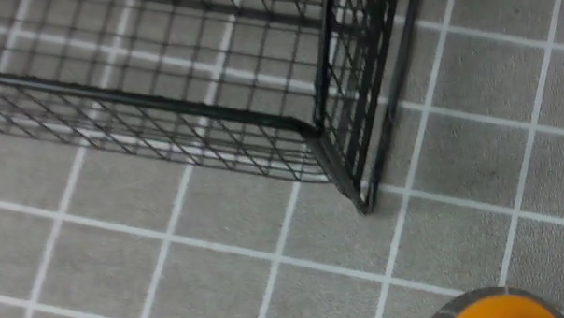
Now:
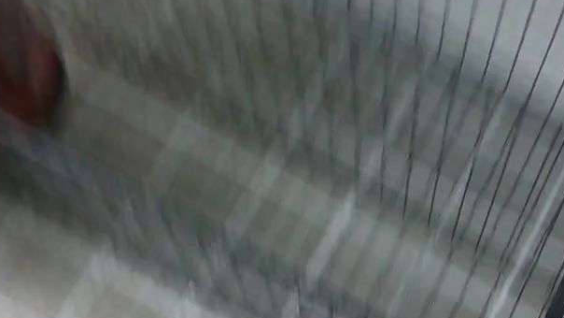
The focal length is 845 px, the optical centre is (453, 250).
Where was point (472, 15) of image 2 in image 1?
out of view
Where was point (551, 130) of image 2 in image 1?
out of view
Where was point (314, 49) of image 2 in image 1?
out of view
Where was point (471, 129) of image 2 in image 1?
out of view
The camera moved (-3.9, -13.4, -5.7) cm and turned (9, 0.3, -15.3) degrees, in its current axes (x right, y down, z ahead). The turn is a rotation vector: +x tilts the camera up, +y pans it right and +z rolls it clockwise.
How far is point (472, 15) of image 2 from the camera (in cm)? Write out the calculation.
Same point in image 1: out of view, so can't triangulate
Depth ≈ 41.5 cm
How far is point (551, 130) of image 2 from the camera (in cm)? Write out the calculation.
Same point in image 1: out of view, so can't triangulate
Depth ≈ 48.1 cm
